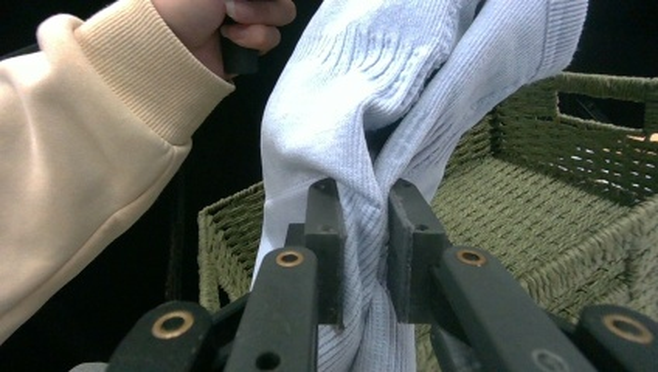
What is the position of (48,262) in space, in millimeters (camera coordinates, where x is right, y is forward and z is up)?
(-167, 201, -47)

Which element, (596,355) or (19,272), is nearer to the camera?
(596,355)

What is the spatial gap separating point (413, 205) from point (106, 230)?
7.73 inches

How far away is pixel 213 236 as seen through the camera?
13.20 inches

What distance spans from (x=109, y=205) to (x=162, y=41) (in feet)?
0.33

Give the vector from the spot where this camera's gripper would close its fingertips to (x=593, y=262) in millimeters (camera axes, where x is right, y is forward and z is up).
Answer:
(120, 50, -31)

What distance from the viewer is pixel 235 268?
35.4cm

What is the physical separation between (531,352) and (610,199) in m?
0.37

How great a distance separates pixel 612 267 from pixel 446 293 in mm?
169

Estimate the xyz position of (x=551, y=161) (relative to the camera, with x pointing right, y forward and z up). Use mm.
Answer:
(254, 380, 26)

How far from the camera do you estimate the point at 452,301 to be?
0.06 meters

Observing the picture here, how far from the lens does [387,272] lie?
9.1 centimetres

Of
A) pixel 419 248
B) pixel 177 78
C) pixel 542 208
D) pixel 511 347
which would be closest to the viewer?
pixel 511 347

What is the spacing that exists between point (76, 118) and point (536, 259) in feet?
1.17

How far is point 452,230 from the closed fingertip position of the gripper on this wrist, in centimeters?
28.1

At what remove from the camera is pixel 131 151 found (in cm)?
19.5

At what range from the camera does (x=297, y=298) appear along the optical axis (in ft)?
0.19

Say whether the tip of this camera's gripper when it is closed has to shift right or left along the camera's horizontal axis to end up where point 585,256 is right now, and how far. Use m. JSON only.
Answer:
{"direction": "right", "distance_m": 0.114}

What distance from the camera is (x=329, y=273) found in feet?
0.25

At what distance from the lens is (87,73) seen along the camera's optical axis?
0.18 m

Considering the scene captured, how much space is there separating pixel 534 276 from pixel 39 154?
0.27 m

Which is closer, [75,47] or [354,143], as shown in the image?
[354,143]

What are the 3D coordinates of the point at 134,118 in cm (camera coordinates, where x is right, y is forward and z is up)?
(-11.1, 19.2, 3.8)

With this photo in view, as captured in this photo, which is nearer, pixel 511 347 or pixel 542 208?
pixel 511 347

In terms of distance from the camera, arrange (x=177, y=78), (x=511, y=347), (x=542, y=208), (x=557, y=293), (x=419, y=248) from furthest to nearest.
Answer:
1. (x=542, y=208)
2. (x=177, y=78)
3. (x=557, y=293)
4. (x=419, y=248)
5. (x=511, y=347)

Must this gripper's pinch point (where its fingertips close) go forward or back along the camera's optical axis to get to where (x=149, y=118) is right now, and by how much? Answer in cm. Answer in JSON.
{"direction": "forward", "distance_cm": 8.3}

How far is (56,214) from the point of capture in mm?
191
